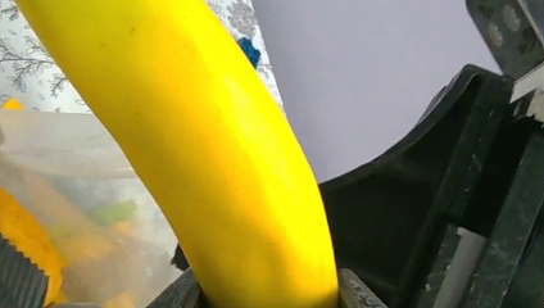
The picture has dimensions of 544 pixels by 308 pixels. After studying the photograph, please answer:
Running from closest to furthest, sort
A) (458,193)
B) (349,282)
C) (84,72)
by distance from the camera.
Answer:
(84,72) → (349,282) → (458,193)

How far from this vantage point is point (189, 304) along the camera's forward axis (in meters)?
0.11

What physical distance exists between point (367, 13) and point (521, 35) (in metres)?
0.52

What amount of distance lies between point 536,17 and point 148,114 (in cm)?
14.8

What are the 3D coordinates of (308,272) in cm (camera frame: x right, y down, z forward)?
(0.8, 2.5, 11.3)

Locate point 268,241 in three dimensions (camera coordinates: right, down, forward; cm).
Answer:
(-0.1, 1.7, 10.8)

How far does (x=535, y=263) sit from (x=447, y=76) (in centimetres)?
50.9

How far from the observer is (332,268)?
0.396 feet

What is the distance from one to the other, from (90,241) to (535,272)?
333mm

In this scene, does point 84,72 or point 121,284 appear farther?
point 121,284

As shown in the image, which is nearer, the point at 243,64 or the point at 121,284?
the point at 243,64

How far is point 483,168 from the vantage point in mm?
174

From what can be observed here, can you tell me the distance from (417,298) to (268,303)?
6.9 cm

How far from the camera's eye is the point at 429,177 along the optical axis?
180mm

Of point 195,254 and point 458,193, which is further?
point 458,193

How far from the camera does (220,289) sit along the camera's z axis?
11.3 centimetres

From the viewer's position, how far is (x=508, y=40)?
0.681 ft

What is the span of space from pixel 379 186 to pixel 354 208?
0.036ft

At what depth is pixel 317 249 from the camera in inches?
4.51

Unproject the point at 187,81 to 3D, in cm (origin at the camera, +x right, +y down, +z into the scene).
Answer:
(-1.5, -1.2, 9.8)

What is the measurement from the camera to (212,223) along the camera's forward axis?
10.6 centimetres

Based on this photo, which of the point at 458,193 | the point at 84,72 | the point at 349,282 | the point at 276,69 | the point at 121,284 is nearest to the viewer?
the point at 84,72

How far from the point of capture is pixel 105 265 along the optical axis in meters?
0.42
